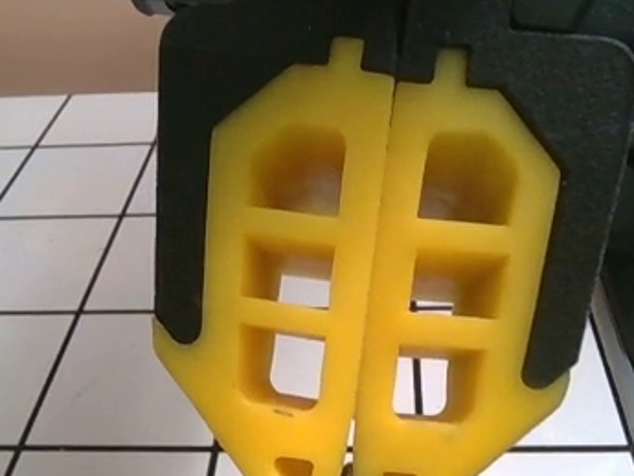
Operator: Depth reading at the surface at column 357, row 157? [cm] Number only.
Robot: 8.4
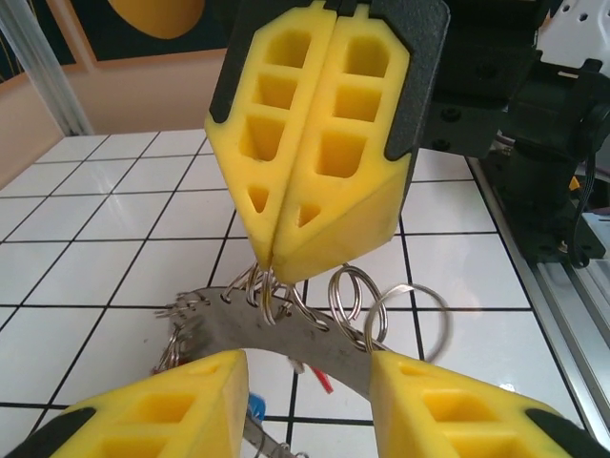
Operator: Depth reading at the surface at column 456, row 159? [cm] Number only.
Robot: 50.8
